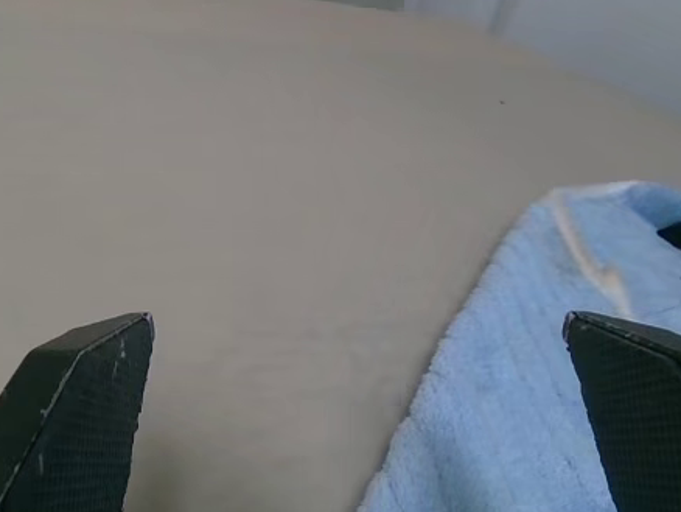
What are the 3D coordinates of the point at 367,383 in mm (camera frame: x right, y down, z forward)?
(9, 42, 204)

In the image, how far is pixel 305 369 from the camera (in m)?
0.202

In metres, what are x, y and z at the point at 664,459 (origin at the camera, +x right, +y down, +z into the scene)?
(0.040, 0.025, 0.077)

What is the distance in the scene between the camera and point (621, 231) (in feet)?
1.122

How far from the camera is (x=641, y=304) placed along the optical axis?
27.1cm

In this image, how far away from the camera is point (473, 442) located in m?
0.174

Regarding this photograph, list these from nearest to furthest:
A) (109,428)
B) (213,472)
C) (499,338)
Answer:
(109,428)
(213,472)
(499,338)

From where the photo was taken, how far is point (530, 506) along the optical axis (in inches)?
6.32

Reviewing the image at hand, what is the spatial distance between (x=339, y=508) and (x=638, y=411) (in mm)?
96

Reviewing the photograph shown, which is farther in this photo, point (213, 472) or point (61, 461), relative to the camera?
point (213, 472)

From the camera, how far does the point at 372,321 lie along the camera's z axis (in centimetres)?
23.7

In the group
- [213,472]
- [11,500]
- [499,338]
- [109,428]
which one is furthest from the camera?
[499,338]

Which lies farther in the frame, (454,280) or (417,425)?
(454,280)

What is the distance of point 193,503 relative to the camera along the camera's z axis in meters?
0.146

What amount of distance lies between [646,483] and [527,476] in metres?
0.094

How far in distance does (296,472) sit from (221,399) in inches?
1.27

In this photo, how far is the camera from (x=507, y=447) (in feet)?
0.581

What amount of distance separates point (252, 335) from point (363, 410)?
0.151 feet

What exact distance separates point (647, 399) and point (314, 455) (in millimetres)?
108

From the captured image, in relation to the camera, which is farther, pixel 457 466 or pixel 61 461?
pixel 457 466

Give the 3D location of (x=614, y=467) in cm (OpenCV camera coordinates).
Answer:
(4.0, 3.1, 9.0)

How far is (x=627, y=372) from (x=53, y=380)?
0.075 meters

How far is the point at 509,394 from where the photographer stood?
7.79 inches
